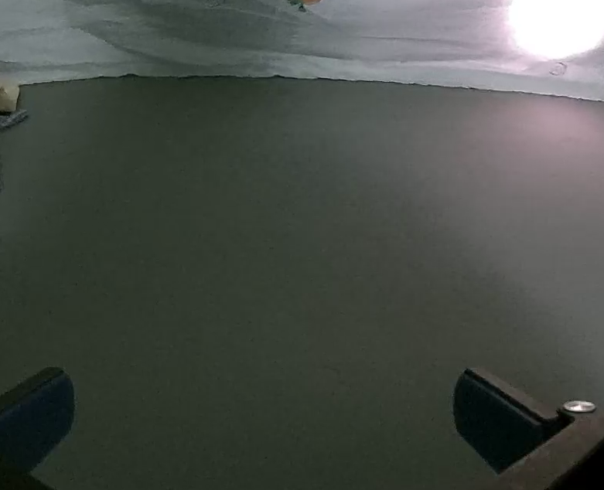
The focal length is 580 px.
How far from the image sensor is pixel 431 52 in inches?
33.52

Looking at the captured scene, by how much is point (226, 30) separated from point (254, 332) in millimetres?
511

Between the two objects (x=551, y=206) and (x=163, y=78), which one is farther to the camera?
(x=163, y=78)

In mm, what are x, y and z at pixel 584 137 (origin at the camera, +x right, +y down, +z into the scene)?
(427, -160, 797)

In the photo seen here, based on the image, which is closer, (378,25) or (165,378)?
(165,378)

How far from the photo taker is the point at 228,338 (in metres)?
0.486

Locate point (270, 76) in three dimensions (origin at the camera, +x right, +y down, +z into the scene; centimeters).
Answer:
(-4.7, -25.6, 86.5)

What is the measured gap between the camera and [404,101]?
0.829 meters

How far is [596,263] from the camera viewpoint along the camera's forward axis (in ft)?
1.908

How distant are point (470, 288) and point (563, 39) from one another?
21.17 inches

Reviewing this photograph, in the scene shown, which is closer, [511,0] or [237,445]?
[237,445]

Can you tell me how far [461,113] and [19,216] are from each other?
23.99 inches

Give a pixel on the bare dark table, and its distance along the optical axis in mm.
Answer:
(265, 232), 591 mm

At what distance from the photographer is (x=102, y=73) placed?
856 mm

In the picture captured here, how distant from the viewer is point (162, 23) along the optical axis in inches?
31.71

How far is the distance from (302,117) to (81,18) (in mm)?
379

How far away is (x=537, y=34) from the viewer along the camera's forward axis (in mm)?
826

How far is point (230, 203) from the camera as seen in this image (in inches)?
24.63
